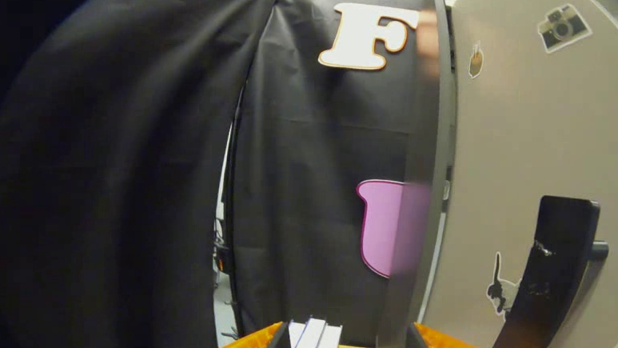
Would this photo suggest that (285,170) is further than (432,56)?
Yes

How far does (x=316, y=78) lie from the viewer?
2.220ft

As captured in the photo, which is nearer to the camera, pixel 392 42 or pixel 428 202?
pixel 428 202

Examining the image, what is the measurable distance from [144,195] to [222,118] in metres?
0.289

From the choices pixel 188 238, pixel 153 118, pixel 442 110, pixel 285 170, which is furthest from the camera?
pixel 285 170

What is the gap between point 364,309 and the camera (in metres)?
0.630

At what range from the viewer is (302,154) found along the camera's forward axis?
676mm

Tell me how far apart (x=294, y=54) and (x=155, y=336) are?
3.029ft

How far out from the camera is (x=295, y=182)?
0.675 meters

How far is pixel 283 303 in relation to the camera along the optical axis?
0.658 meters

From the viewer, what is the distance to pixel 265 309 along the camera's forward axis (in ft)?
2.097

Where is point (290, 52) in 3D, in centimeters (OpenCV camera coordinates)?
(-7.0, -42.0, 69.6)

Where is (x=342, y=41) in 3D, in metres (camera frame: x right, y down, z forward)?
(0.075, -0.437, 0.640)

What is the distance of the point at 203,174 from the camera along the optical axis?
590mm

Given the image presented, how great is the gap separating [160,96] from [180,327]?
1.999ft

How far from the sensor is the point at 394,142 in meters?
0.620

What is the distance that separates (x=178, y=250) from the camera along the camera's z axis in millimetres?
526

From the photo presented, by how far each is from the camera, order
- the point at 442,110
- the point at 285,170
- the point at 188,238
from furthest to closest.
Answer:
the point at 285,170 > the point at 188,238 > the point at 442,110

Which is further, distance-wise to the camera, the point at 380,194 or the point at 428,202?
the point at 380,194

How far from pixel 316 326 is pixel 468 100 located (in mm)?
525

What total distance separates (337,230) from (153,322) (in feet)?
1.807

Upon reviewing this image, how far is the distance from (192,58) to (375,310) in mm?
883

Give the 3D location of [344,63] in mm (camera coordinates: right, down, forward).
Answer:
(83, -344, 634)
